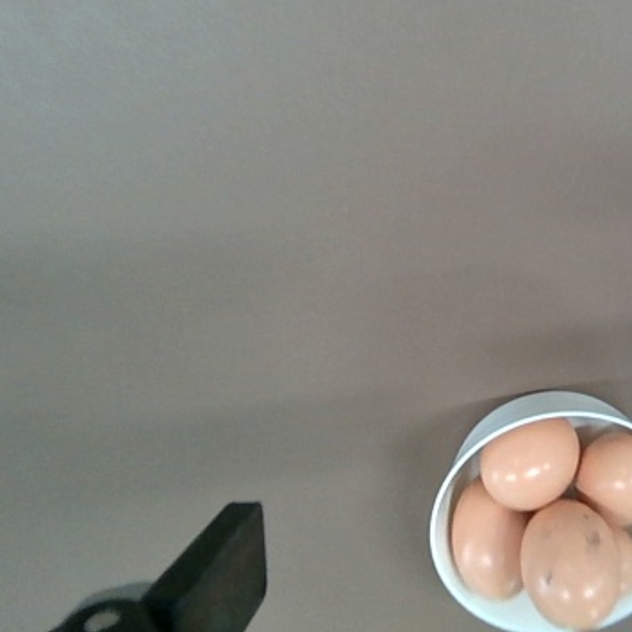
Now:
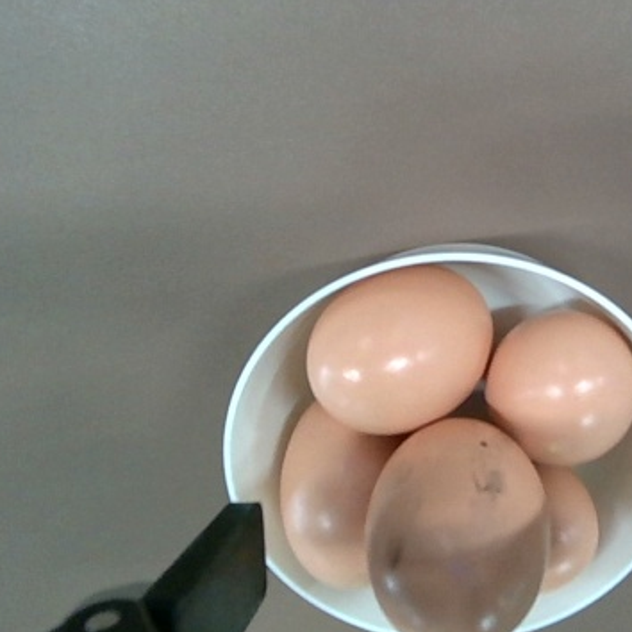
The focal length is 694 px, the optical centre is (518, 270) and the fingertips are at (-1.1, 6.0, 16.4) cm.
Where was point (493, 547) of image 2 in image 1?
[598, 573]
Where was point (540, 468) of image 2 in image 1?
[612, 529]
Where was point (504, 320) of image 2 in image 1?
[585, 442]
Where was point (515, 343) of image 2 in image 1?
[592, 456]
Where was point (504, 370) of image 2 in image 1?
[588, 472]
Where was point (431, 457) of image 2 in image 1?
[559, 523]
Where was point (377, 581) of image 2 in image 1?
[535, 592]
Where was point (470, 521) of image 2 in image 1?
[586, 559]
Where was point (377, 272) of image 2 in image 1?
[527, 424]
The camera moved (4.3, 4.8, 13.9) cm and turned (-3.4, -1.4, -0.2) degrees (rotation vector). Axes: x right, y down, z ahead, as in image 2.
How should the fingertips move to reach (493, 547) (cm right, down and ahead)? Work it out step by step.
In image 1: (598, 573)
Lens distortion: small
Corrected for the turn = (598, 573) rotated by (3.4, 1.4, 0.2) degrees = (612, 526)
Disparity in x = 612 - 493 = 119 px
Pixels from centre = 612 - 518 = 94 px
Depth = (focal length * move right - pixels from centre * move ahead) / disparity = (694 * 4.3 - 94 * 13.9) / 119 = (2984.2 - 1306.6) / 119 = 1677.6 / 119 = 14.1 cm
Right of the camera = (x - centre x) * depth / focal length = (493 - 518) * 14.1 / 694 = -0.5 cm
Down from the camera = (y - centre y) * depth / focal length = (547 - 270) * 14.1 / 694 = 5.6 cm
Offset = (right, down, depth) - fingertips = (-0.5, 5.6, 14.1) - (-1.1, 6.0, 16.4) = (0.6, -0.4, -2.3) cm
If I closed now, would that point be between the fingertips? yes
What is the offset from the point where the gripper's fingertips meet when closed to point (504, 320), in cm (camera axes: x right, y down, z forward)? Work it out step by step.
In image 1: (585, 442)
Lens distortion: small
Corrected for the turn = (585, 442) rotated by (3.4, 1.4, 0.2) degrees = (601, 400)
Disparity in x = 601 - 504 = 97 px
Pixels from centre = 601 - 518 = 83 px
Depth = (focal length * move right - pixels from centre * move ahead) / disparity = (694 * 4.3 - 83 * 13.9) / 97 = (2984.2 - 1153.7) / 97 = 1830.5 / 97 = 18.9 cm
Right of the camera = (x - centre x) * depth / focal length = (504 - 518) * 18.9 / 694 = -0.4 cm
Down from the camera = (y - centre y) * depth / focal length = (320 - 270) * 18.9 / 694 = 1.4 cm
Offset = (right, down, depth) - fingertips = (-0.4, 1.4, 18.9) - (-1.1, 6.0, 16.4) = (0.7, -4.6, 2.5) cm
If I closed now, would that point be between the fingertips? no
